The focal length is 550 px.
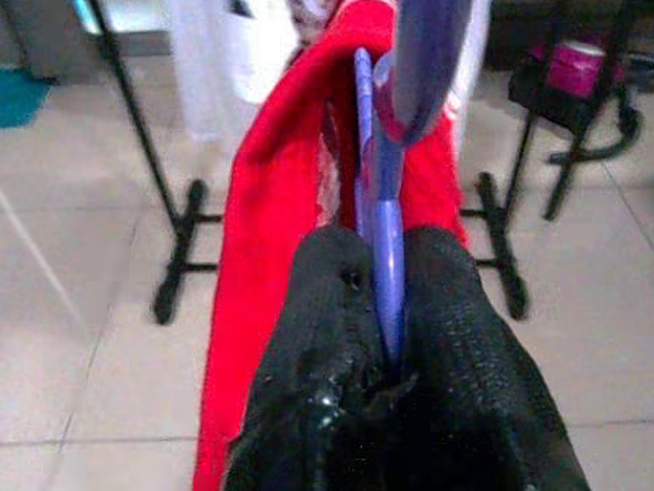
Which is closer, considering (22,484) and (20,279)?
(22,484)

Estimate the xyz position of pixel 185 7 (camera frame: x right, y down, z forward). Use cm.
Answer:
(-19.2, -32.3, 72.1)

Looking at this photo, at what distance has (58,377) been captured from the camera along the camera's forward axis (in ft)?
3.023

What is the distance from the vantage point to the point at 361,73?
13.2cm

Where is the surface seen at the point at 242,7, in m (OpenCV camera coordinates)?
(-0.092, -0.261, 0.579)

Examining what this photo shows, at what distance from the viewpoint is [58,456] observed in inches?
33.12

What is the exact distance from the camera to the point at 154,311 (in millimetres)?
974

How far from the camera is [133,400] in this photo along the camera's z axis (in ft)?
2.915

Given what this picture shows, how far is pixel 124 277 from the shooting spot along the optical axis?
104.2 centimetres

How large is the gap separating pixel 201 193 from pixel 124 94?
0.363 meters

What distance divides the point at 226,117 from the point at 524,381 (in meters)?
0.808

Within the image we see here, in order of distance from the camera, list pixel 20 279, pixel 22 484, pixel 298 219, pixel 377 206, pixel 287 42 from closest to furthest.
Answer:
pixel 377 206 → pixel 298 219 → pixel 287 42 → pixel 22 484 → pixel 20 279

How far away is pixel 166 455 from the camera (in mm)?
832

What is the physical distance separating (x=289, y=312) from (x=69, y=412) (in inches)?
37.03

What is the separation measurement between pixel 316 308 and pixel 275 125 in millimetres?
89

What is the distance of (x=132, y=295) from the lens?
1015mm

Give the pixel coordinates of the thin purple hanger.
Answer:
(386, 210)

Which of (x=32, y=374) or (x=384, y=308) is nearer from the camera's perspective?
(x=384, y=308)
